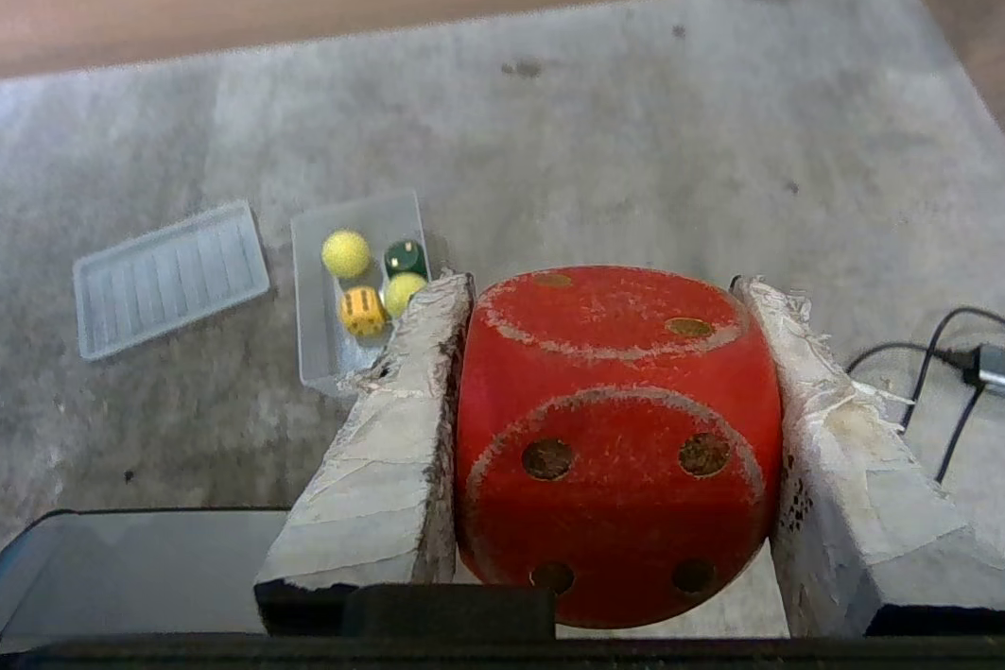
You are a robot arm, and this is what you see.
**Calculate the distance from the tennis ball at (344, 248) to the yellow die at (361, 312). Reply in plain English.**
Just about 0.106 m.

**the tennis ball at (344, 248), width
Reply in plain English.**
Approximately 0.067 m.

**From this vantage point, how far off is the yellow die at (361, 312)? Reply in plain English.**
Estimated at 0.803 m.

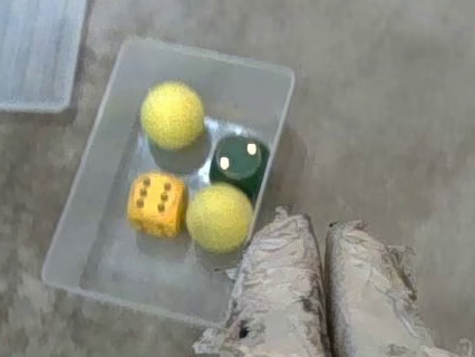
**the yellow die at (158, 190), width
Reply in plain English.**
Approximately 0.057 m.

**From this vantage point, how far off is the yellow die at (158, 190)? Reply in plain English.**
Estimated at 0.701 m.

